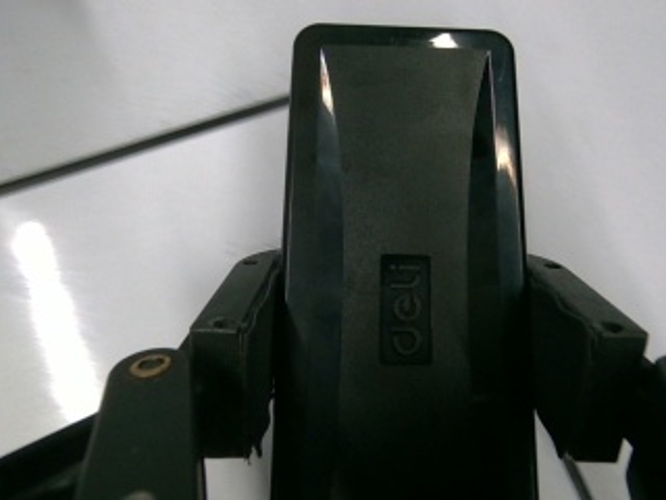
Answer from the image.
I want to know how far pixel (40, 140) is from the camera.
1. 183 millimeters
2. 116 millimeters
2
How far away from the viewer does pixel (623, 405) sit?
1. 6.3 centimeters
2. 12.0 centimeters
1
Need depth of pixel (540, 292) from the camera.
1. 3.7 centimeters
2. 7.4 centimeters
2
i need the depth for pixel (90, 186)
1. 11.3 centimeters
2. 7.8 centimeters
1
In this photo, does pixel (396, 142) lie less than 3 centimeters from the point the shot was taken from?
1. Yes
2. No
2
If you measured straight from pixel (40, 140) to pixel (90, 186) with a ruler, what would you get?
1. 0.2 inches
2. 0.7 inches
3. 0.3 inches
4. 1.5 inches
2
